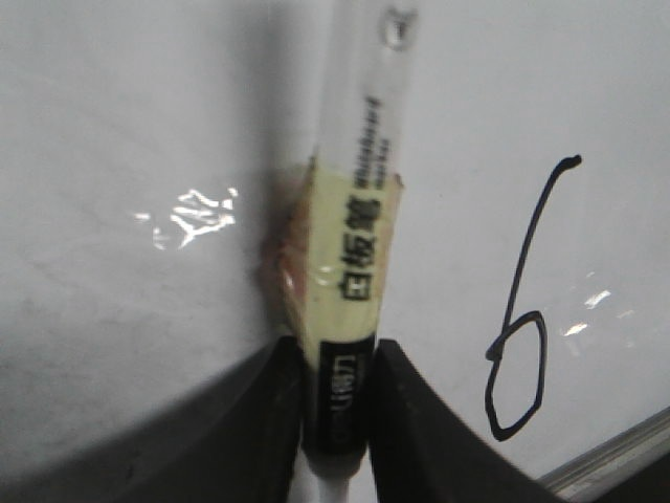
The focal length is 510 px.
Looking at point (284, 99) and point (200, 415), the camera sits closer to point (200, 415).
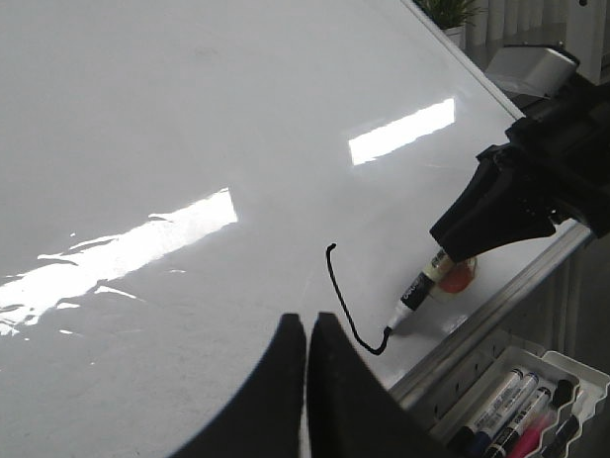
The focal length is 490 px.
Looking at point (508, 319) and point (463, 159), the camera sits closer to point (508, 319).
